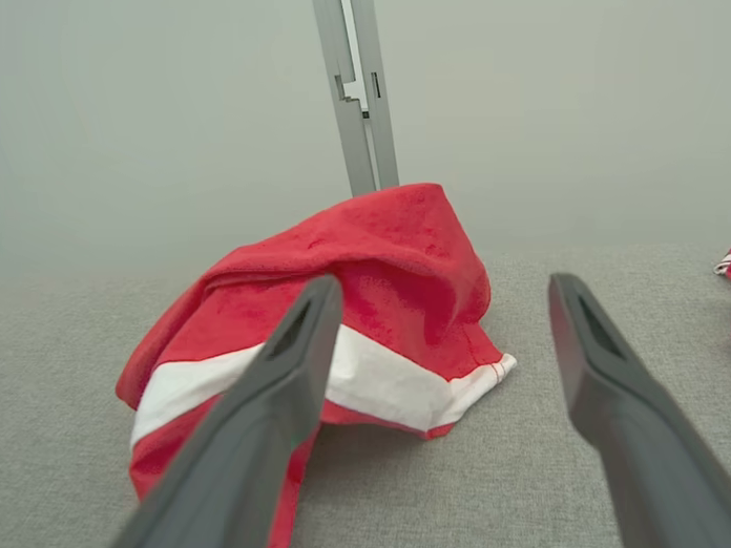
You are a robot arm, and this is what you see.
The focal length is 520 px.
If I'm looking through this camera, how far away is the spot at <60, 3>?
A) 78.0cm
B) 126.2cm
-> A
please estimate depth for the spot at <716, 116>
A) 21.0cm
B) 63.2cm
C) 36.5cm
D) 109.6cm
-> B
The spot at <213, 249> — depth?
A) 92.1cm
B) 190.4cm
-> A
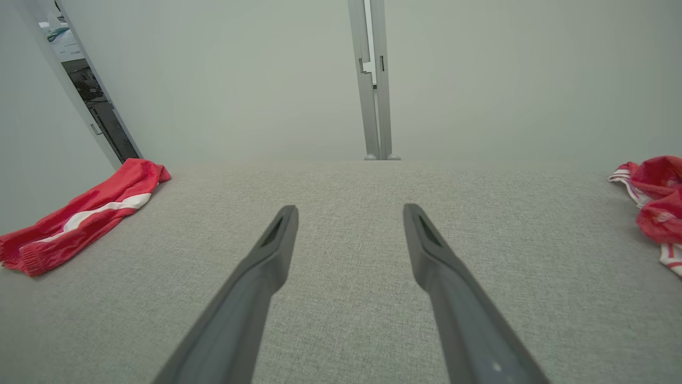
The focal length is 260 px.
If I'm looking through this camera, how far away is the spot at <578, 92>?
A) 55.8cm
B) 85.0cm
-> A
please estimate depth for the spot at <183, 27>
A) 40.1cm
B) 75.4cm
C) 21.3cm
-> B
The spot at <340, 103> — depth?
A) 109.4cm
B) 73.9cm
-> B
